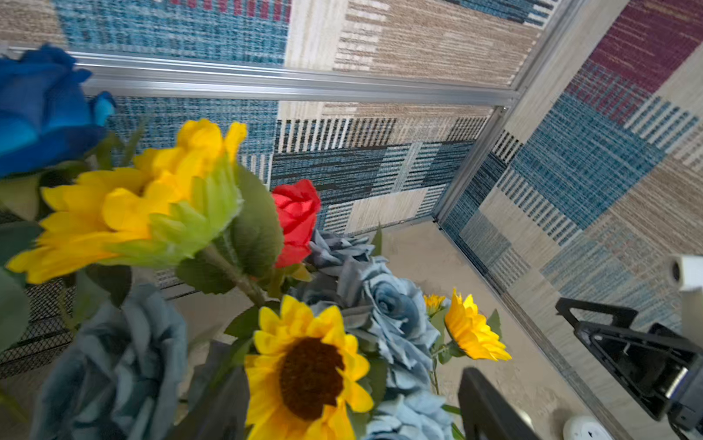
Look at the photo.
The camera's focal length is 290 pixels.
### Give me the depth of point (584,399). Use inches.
Maybe 25.6 in.

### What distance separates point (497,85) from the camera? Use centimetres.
About 64.4 cm from the camera.

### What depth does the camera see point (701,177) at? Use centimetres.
I'd say 45.5 cm.

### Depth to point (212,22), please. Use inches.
Roughly 12.6 in from the viewpoint.

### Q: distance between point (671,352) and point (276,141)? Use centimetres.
My estimate is 50.5 cm.

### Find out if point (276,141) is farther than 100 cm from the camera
no

